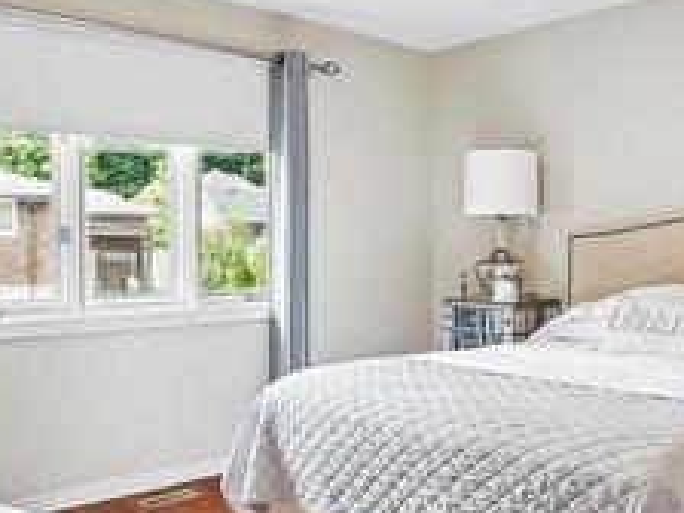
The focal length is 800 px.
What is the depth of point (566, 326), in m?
3.70
